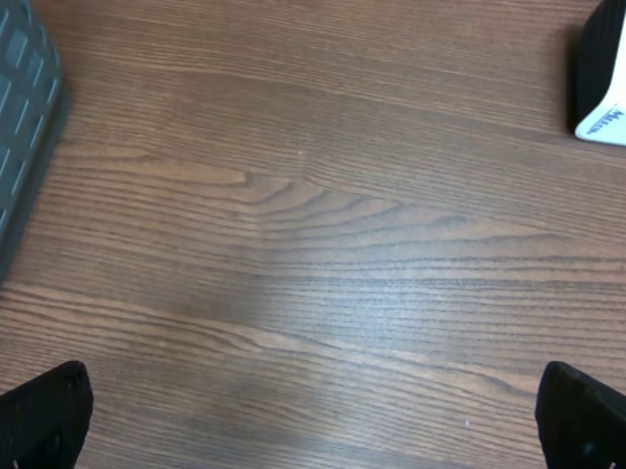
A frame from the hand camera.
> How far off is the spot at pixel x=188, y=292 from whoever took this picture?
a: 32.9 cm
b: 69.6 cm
a
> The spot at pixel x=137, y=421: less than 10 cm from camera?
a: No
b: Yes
a
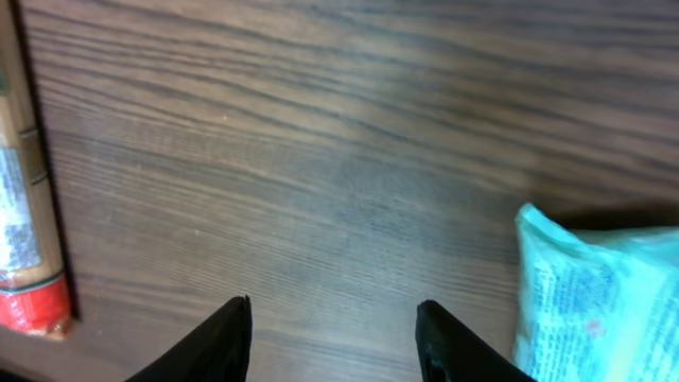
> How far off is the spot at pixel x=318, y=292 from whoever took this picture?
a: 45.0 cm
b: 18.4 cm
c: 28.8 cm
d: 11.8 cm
b
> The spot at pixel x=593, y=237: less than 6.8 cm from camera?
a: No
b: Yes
a
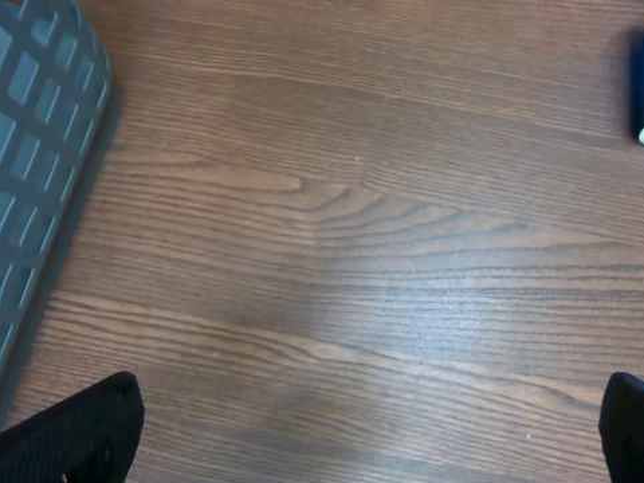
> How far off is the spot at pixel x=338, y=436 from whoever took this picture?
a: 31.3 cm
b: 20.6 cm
a
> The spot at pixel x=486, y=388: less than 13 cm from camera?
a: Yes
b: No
b
